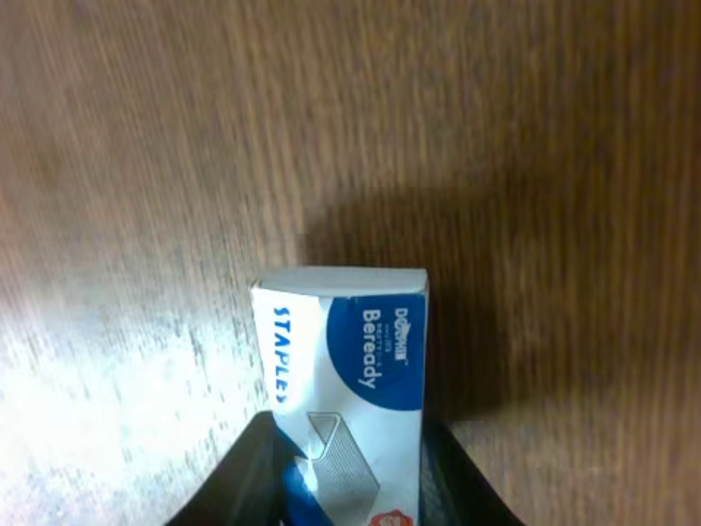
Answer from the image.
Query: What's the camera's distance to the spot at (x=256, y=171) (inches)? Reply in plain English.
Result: From where the picture was taken, the spot at (x=256, y=171) is about 3.8 inches away.
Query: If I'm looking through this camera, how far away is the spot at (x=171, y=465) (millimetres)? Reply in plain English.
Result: The spot at (x=171, y=465) is at a depth of 122 millimetres.
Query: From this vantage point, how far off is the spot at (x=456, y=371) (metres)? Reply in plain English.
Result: The spot at (x=456, y=371) lies at roughly 0.099 metres from the camera.
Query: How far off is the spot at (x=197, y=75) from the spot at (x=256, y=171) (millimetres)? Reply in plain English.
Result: Measured point to point, the spot at (x=256, y=171) and the spot at (x=197, y=75) are 22 millimetres apart.
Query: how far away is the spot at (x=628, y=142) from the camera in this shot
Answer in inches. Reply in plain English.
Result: The spot at (x=628, y=142) has a depth from the camera of 3.2 inches.
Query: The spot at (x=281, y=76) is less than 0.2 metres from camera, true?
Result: Yes.
